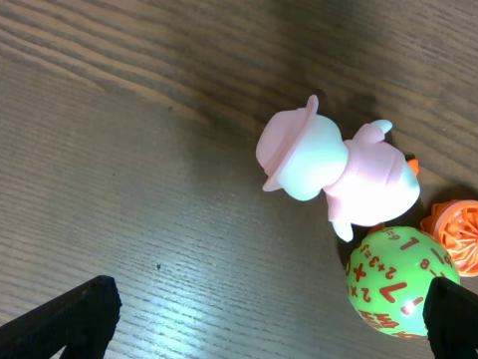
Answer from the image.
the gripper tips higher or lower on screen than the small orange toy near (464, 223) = lower
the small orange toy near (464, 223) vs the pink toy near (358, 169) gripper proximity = pink toy
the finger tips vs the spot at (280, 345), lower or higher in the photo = higher
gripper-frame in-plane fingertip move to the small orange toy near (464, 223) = right: 13.4 cm and down: 5.0 cm
